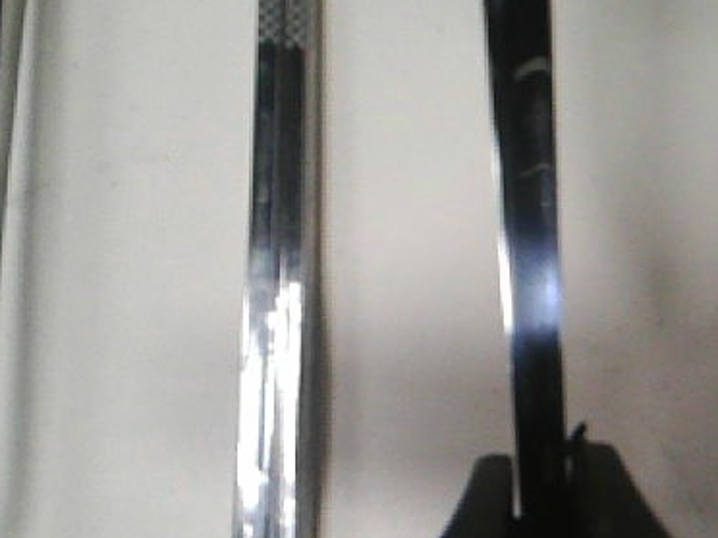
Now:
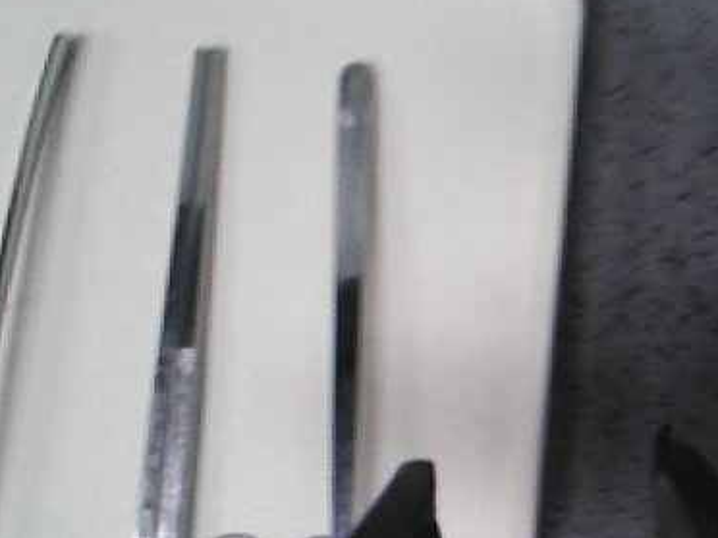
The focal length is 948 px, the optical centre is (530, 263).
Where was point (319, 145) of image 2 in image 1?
out of view
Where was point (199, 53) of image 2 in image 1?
out of view
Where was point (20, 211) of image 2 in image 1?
[10, 42]
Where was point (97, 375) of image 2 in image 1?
[157, 310]
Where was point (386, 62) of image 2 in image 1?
out of view
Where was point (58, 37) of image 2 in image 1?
out of view
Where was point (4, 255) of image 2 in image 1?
out of view
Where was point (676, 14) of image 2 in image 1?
out of view
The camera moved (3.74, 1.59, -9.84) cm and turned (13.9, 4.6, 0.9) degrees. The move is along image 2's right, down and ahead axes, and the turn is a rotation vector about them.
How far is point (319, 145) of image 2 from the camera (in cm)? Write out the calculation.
In image 1: out of view, so can't triangulate
Depth by eye ≈ 24.0 cm
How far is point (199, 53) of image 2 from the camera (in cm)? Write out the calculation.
In image 1: out of view, so can't triangulate
Depth by eye ≈ 24.3 cm
